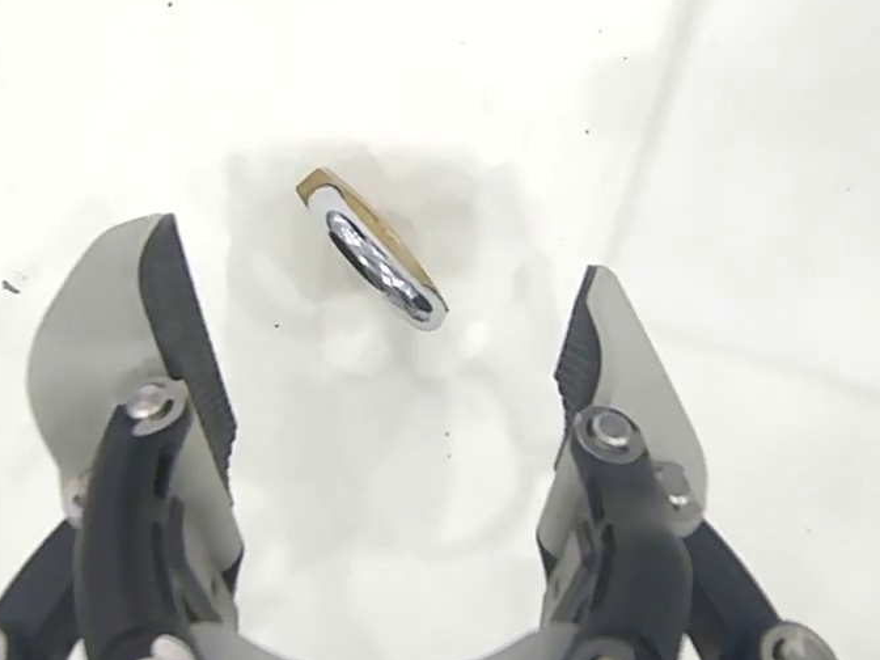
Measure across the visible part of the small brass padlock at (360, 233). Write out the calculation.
Actual size ≈ 4.7 cm
Opposite edges: (308, 176), (441, 324)
Size in the image = √((441 − 308)² + (324 − 176)²) = 199 px
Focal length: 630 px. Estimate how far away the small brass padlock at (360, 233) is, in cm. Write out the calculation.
Distance from the camera = focal length × actual size ÷ size in the image = 630 × 4.7 ÷ 199 = 14.9 cm
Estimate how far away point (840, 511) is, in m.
0.201
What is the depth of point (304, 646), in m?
0.198
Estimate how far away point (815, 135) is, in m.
0.176
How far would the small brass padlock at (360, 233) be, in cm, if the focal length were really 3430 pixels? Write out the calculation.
Distance from the camera = focal length × actual size ÷ size in the image = 3430 × 4.7 ÷ 199 = 81.0 cm
